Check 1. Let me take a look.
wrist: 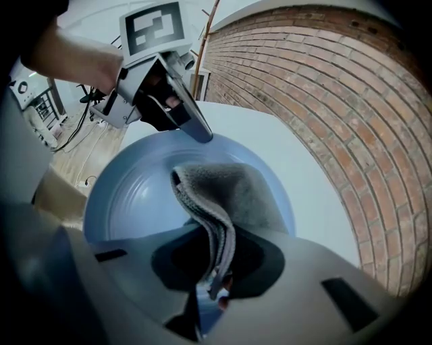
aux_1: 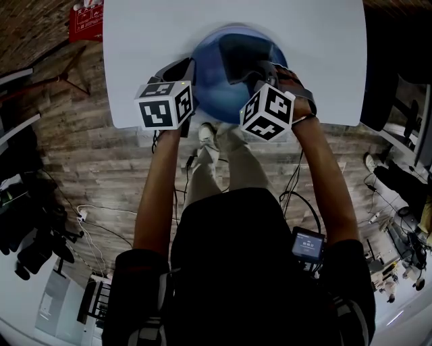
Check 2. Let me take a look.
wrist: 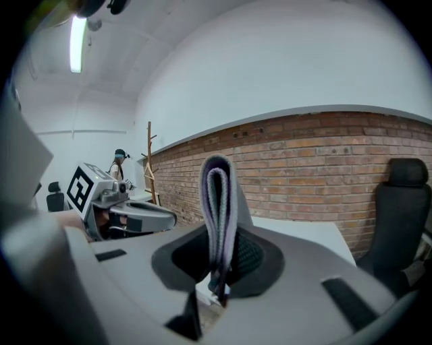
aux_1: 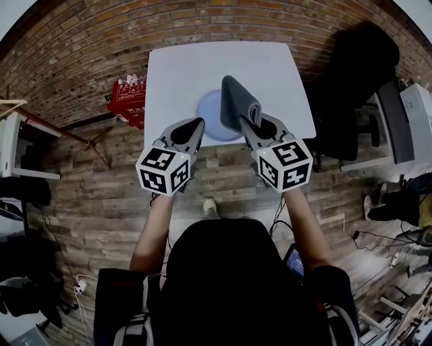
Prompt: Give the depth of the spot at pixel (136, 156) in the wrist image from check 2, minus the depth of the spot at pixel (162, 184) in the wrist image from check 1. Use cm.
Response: 179.8 centimeters

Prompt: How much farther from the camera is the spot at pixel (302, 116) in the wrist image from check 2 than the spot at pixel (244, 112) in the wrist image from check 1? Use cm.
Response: 11.4 centimeters

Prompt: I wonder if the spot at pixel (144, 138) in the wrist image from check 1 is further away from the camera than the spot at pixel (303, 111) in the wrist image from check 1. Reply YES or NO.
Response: NO

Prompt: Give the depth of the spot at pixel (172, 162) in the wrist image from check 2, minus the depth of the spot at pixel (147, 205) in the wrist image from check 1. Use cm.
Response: 117.5 centimeters

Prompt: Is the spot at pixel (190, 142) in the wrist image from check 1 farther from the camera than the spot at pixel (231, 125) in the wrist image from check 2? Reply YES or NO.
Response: NO

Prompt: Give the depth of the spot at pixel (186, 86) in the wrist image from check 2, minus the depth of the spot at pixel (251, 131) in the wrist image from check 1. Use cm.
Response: 53.5 centimeters

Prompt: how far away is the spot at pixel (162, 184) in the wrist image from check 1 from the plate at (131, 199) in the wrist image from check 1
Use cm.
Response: 5.2 centimeters

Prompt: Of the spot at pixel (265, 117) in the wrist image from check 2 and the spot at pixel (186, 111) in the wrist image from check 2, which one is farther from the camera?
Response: the spot at pixel (186, 111) in the wrist image from check 2

